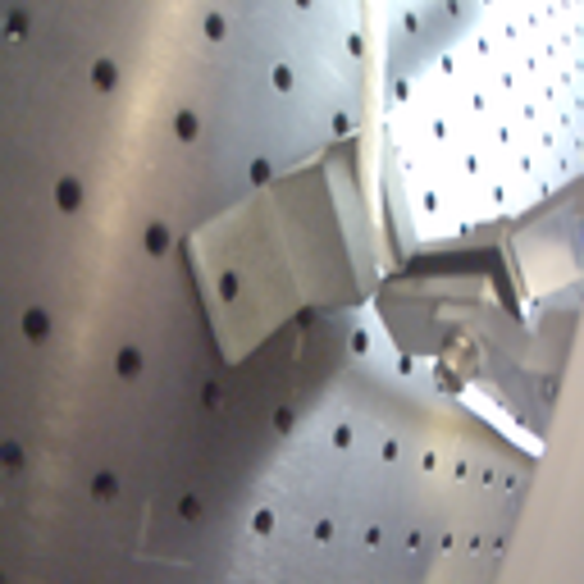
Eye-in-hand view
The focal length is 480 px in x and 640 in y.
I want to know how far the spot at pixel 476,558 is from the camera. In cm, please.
20.7
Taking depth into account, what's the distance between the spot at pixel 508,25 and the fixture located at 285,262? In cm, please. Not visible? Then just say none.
18.0
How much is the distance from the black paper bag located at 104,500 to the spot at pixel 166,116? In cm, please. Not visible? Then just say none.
none
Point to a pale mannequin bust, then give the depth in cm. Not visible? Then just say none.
none
